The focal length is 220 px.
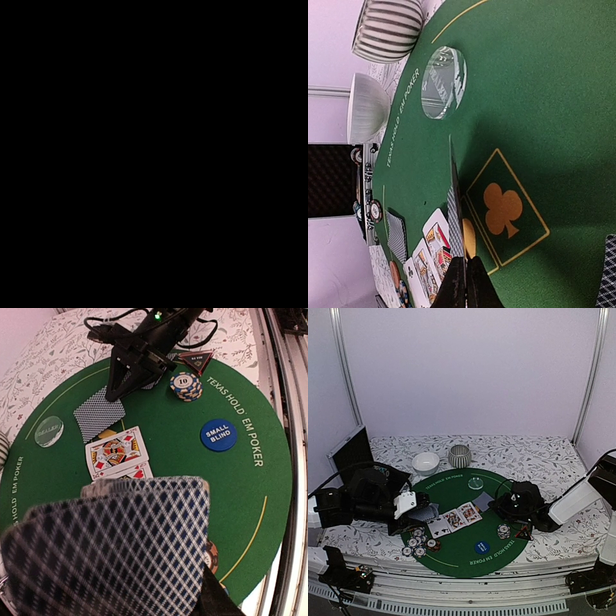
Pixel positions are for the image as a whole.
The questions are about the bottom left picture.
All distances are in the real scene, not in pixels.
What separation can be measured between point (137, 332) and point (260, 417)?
0.196m

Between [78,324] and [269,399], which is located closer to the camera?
[269,399]

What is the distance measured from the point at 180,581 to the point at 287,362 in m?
0.388

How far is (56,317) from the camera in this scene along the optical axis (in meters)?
0.638

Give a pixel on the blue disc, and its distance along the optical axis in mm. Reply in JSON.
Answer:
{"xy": [217, 434], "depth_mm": 273}

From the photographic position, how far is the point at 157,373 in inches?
10.76

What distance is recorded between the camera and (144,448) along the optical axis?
29.2cm

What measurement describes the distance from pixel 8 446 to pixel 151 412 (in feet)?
0.935

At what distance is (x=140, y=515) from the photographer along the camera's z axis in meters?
0.055

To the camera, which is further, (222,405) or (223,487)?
(222,405)

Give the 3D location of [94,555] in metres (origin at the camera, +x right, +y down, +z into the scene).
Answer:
(-0.014, 0.021, 0.046)

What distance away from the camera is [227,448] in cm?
26.3

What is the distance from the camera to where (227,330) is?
0.368 meters

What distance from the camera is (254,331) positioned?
0.355 metres

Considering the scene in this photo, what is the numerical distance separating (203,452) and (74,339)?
1.575 ft

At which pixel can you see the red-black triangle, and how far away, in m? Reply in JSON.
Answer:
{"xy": [196, 359], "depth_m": 0.339}

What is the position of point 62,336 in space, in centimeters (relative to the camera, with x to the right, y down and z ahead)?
(-26.8, -37.2, 53.4)

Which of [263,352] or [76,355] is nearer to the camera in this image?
[263,352]

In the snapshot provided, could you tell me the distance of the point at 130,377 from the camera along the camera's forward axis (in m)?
0.270
